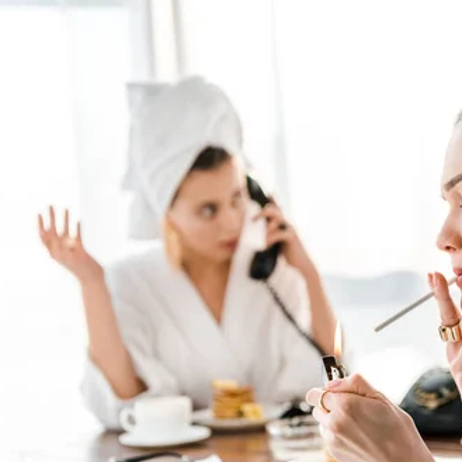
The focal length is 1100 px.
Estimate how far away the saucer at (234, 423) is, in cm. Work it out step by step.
Edge pixels: (192, 420), (282, 414)
Physical span ≈ 18.4 cm
Span in pixels = √((282 - 192)² + (420 - 414)²) = 90 px
Depth = focal length × physical span / span in pixels = 1100 × 18.4 / 90 = 224.9 cm
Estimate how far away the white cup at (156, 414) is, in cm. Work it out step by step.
Edge pixels: (119, 416), (192, 413)
Physical span ≈ 14.3 cm
Span in pixels = √((192 - 119)² + (416 - 413)²) = 73 px
Depth = focal length × physical span / span in pixels = 1100 × 14.3 / 73 = 215.5 cm
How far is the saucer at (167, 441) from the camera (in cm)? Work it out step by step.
Edge pixels: (120, 443), (211, 432)
Physical span ≈ 17.8 cm
Span in pixels = √((211 - 120)² + (443 - 432)²) = 92 px
Depth = focal length × physical span / span in pixels = 1100 × 17.8 / 92 = 212.8 cm
